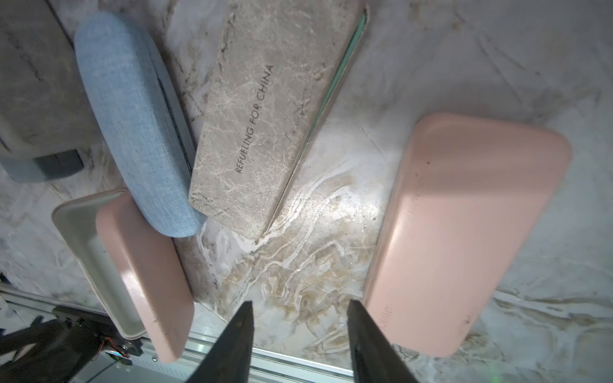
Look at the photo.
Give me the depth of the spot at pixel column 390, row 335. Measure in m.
0.169 meters

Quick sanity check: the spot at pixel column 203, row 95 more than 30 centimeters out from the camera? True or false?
false

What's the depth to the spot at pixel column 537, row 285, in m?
0.154 meters

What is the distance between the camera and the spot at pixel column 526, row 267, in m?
0.152 meters

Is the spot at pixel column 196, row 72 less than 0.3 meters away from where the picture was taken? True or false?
true

